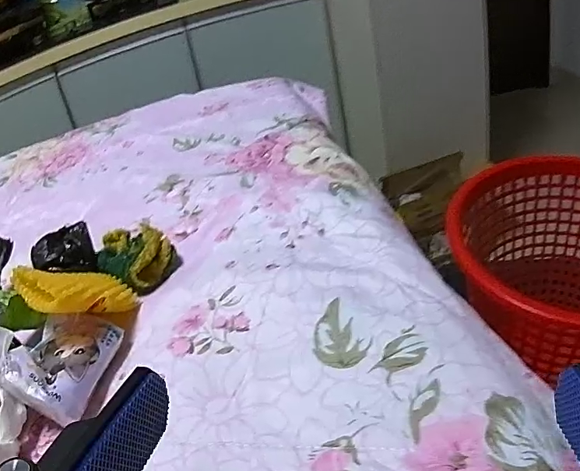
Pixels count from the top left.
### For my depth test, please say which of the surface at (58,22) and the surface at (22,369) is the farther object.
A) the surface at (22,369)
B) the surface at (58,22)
B

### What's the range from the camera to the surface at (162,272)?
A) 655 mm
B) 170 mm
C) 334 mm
C

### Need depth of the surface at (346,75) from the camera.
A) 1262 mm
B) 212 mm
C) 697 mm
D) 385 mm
A

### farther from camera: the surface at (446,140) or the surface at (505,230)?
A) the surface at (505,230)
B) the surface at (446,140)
B

